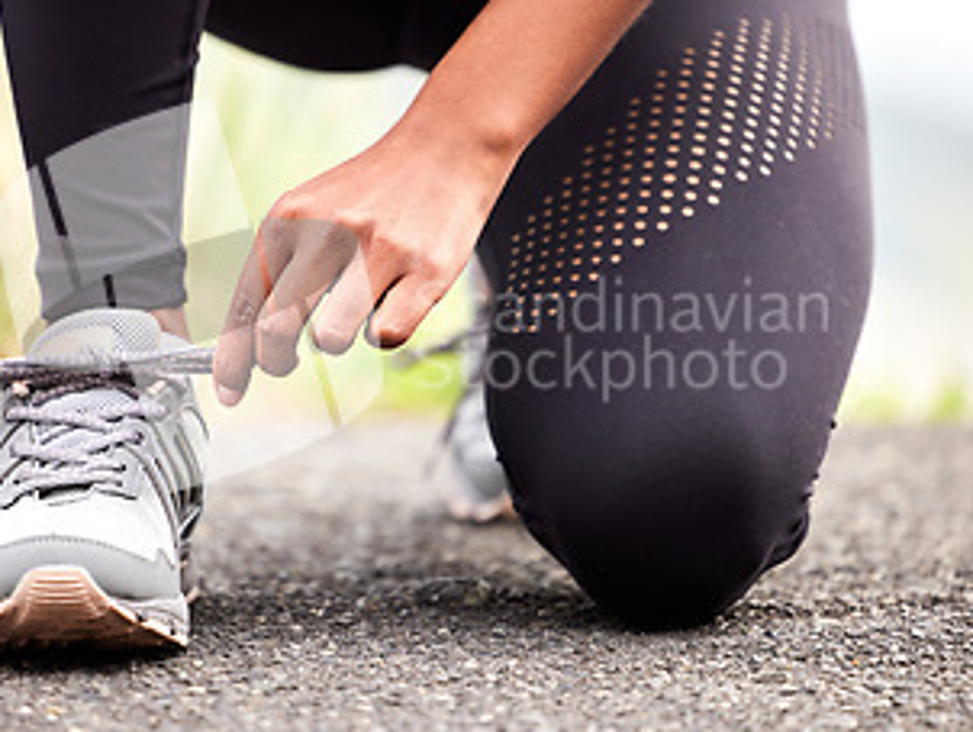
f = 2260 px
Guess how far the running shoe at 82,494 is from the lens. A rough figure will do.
87 centimetres.

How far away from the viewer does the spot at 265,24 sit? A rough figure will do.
116 centimetres.

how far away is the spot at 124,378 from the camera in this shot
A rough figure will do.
92 centimetres.

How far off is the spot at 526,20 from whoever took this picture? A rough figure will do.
87 centimetres.

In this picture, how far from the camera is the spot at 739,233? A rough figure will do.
96 centimetres.

